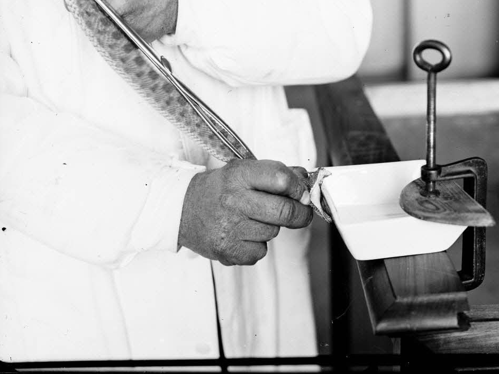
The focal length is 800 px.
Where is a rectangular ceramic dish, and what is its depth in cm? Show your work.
Location: (381, 211)
Edge pixels: (327, 178), (445, 249)
Apparent span = √((445 - 327)² + (249 - 178)²) = 138 px
Real span ≈ 11.1 cm
Distance from the camera = focal length · real span / apparent span = 800 · 11.1 / 138 = 64.3 cm
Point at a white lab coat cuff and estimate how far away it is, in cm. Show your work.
Location: (162, 210)
Edge pixels: (124, 264), (184, 163)
Apparent span = √((184 - 124)² + (264 - 163)²) = 117 px
Real span ≈ 10.8 cm
Distance from the camera = focal length · real span / apparent span = 800 · 10.8 / 117 = 73.8 cm
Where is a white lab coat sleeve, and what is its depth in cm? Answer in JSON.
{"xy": [78, 178], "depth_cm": 71.9}
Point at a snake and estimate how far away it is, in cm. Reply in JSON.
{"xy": [160, 87], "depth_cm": 70.7}
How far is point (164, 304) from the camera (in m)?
0.814
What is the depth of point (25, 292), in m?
0.787
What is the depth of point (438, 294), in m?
0.570
